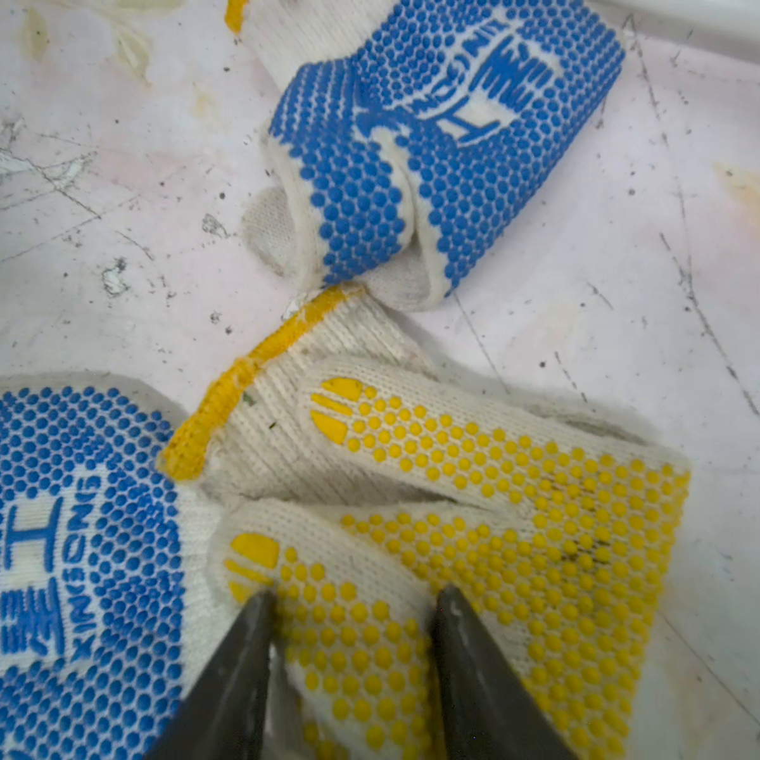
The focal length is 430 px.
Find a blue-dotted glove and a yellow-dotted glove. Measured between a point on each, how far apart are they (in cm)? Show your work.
Blue-dotted glove: pixel (424, 130), depth ≈ 11.9 cm
Yellow-dotted glove: pixel (496, 500), depth ≈ 10.6 cm
Offset in the image plane ≈ 9.4 cm
Depth offset = 11.9 - 10.6 = 1.3 cm
Distance = sqrt(offset in the image plane^2 + depth offset^2) = sqrt(9.4^2 + 1.3^2) = 9.5 cm
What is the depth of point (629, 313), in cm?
13.7
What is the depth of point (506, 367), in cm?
13.5
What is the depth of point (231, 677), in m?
0.070
